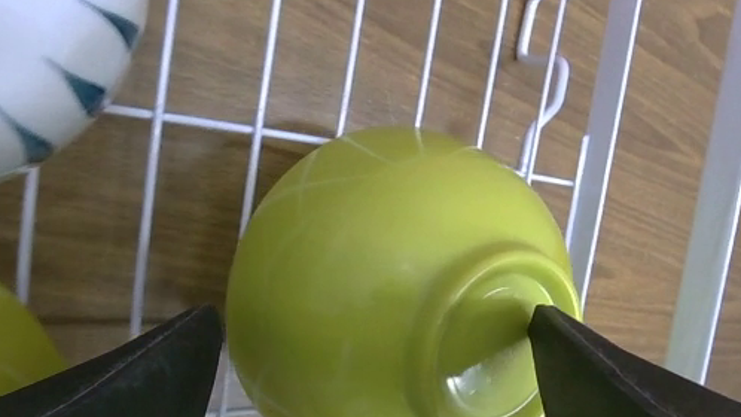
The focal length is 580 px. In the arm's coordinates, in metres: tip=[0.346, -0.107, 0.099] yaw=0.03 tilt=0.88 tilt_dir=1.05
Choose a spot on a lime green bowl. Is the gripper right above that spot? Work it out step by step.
Lime green bowl: at (396, 262)
Going straight down, the gripper lands at: (373, 320)
Gap right in the image ≈ 0.000 m
Gap up in the image ≈ 0.017 m
Image right, in the arm's axes = (cos(yaw), sin(yaw)) = (cos(0.03), sin(0.03)) = (1.000, 0.030)
Image up, in the arm's axes = (-sin(yaw), cos(yaw)) = (-0.030, 1.000)
Move = gap right * image right + gap up * image up = 0.000 * (1.000, 0.030) + 0.017 * (-0.030, 1.000) = (-0.001, 0.017) m
New position = tip + move = (0.346, -0.107) + (-0.001, 0.017) = (0.345, -0.090) m
Distance to move = sqrt((-0.001)^2 + 0.017^2) = 0.017 m
Lined up (within 0.02 m)? 0.017 < 0.02, so yes
